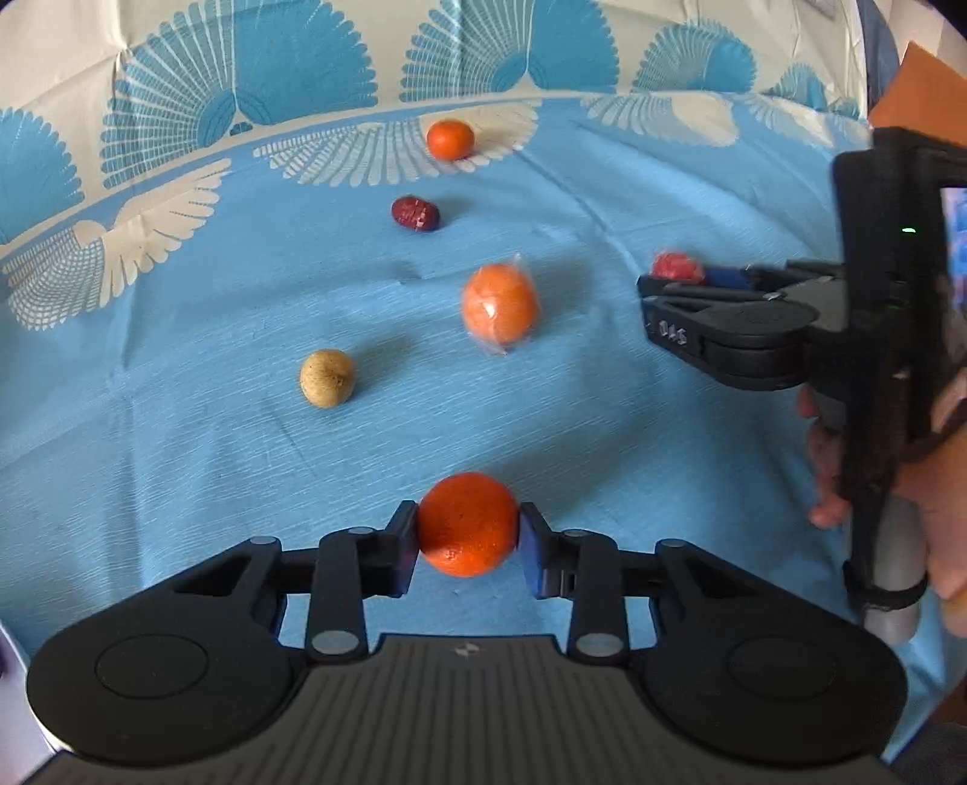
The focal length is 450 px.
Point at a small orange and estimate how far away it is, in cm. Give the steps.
Position in the image: (468, 513)
Opposite edges: (467, 472), (467, 576)
Size in pixels = 576 − 472 = 104 px
Actual size ≈ 3.4 cm
Depth = focal length × actual size / size in pixels = 450 × 3.4 / 104 = 14.7 cm
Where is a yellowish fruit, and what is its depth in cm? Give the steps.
Position in the image: (327, 377)
Opposite edges: (327, 349), (327, 407)
Size in pixels = 407 − 349 = 58 px
Actual size ≈ 2.6 cm
Depth = focal length × actual size / size in pixels = 450 × 2.6 / 58 = 20.2 cm
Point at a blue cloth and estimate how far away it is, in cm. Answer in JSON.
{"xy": [159, 432], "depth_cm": 19.1}
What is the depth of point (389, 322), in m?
0.226
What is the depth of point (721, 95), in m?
0.438
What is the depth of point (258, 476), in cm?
18.0
